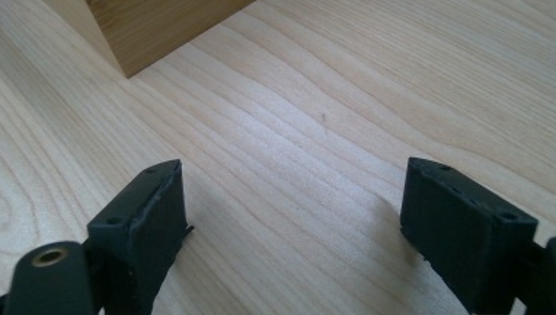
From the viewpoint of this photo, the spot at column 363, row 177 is 112 millimeters away.
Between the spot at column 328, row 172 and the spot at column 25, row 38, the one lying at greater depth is the spot at column 25, row 38.
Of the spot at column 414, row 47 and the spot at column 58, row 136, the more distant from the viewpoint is the spot at column 414, row 47.
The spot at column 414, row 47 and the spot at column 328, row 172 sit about 78 millimeters from each other.
